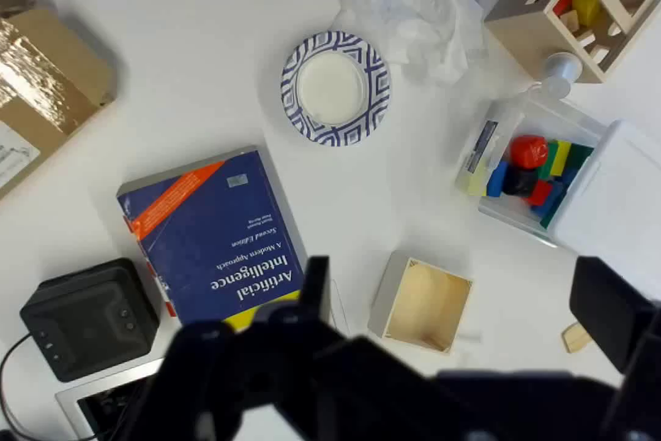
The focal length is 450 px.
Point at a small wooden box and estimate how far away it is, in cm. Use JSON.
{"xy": [426, 303], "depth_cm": 79.6}
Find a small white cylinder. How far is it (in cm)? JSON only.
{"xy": [562, 67], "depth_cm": 58.1}
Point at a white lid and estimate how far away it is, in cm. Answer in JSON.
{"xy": [637, 208], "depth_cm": 71.5}
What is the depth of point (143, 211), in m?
0.57
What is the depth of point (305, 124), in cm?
61.9
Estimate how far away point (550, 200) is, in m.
0.77
